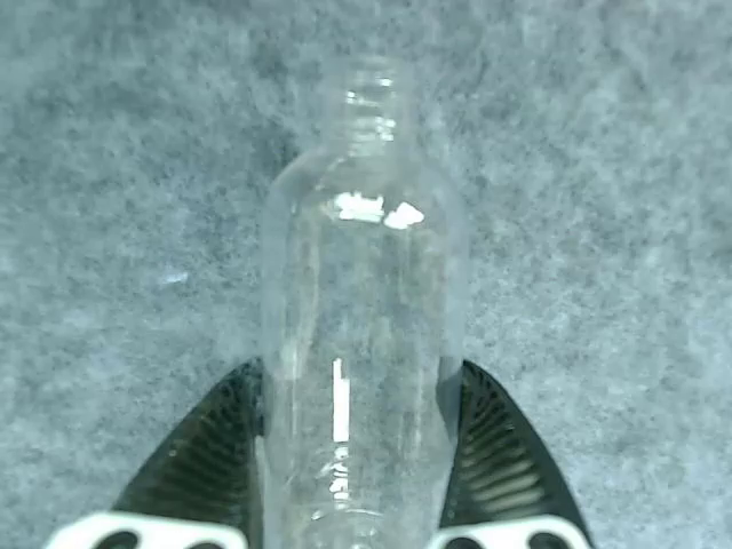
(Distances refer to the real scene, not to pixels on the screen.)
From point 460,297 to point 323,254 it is 3.6 centimetres.
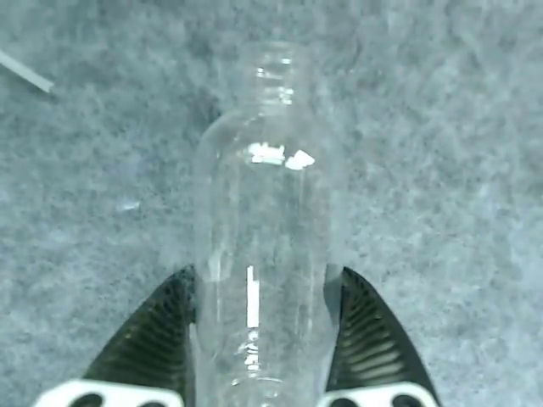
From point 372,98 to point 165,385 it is 9.4 centimetres.
